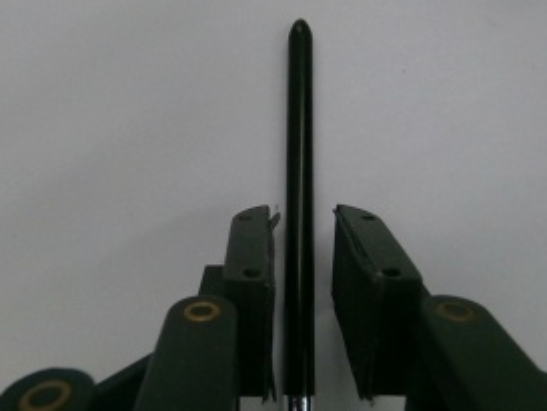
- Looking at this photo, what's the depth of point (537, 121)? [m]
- 0.125m.
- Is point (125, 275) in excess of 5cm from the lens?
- Yep.
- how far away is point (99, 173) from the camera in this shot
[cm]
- 11.9cm.
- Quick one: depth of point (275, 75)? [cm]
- 12.9cm.
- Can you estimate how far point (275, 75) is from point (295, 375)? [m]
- 0.083m.
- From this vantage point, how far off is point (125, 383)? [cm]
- 6.3cm.
